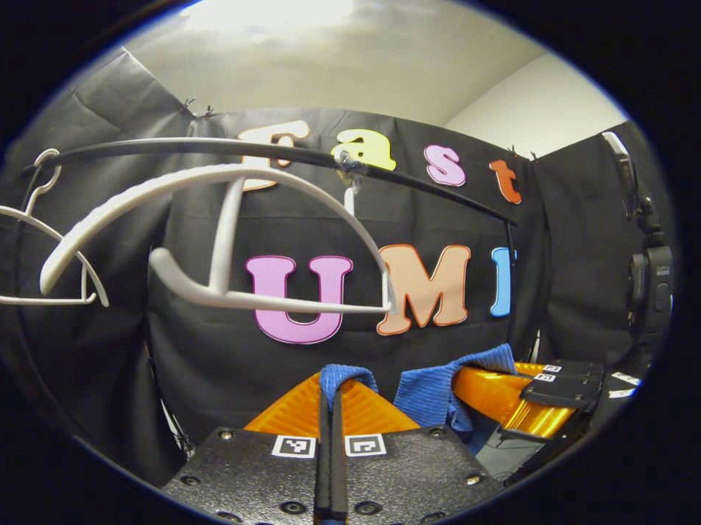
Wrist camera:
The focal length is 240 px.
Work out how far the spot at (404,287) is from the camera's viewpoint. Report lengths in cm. 65.4 cm
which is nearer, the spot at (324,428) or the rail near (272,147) The spot at (324,428)
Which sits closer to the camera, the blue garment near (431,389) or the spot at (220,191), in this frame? The blue garment near (431,389)
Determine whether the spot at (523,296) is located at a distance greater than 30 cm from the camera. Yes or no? Yes
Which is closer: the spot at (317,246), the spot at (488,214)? The spot at (488,214)
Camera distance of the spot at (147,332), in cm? 46.9 cm
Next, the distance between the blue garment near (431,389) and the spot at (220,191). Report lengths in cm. 76.5 cm
